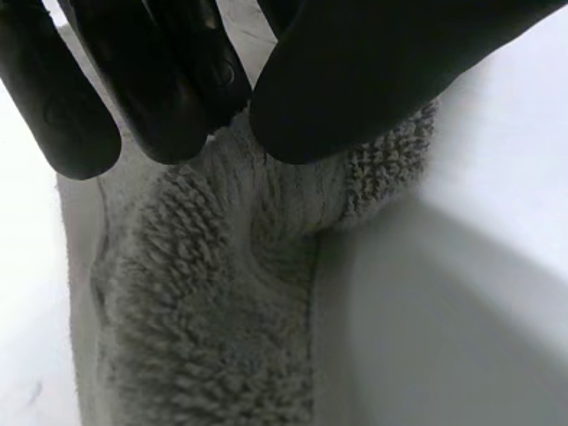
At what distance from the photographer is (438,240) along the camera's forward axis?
140 millimetres

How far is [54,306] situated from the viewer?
17.1cm

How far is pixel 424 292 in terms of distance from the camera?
0.133 m

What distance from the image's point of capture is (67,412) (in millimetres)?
141

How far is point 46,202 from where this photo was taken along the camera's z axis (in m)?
0.216

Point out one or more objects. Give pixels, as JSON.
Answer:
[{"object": "fluffy towel", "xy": [221, 325]}]

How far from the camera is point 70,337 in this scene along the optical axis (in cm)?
15.9

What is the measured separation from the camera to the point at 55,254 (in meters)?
0.190
